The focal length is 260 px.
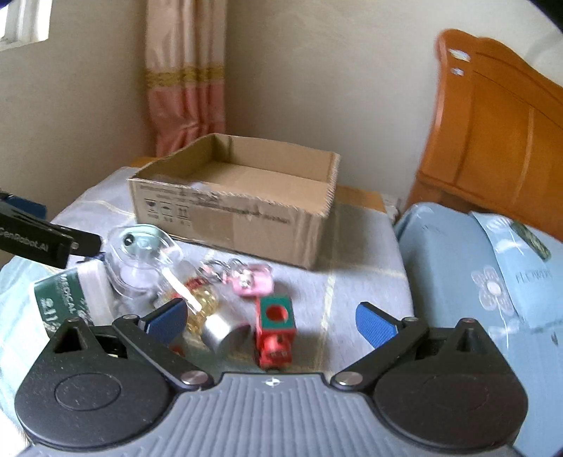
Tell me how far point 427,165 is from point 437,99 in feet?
0.715

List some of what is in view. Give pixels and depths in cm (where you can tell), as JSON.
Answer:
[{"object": "red toy train", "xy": [274, 330], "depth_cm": 18.6}, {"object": "pink keychain", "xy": [252, 281], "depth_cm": 25.8}, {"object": "green-and-white carton", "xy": [59, 302]}, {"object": "wooden headboard", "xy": [493, 140]}, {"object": "open-topped cardboard box", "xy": [232, 207], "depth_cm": 28.1}, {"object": "blue pillow", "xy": [493, 281], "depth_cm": 45.8}]

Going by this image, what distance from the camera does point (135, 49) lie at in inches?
21.62

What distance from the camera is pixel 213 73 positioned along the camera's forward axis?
0.689 m

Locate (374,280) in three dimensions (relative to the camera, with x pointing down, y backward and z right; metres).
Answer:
(0.048, -0.306, 0.126)

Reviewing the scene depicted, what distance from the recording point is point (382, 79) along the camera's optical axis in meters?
0.727

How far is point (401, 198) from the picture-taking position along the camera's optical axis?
0.952 m

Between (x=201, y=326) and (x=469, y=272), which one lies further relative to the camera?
(x=469, y=272)

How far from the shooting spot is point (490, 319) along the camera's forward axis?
0.375m

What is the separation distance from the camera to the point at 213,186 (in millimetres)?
427

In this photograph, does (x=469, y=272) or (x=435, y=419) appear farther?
(x=469, y=272)

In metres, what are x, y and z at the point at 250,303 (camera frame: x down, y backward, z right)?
(0.064, -0.263, -0.022)

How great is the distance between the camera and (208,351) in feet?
0.705

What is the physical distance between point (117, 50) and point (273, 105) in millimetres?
605

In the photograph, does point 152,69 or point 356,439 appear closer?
point 356,439

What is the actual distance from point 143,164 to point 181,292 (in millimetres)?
426

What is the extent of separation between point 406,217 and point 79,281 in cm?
83.9

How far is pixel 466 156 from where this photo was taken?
1.981 ft
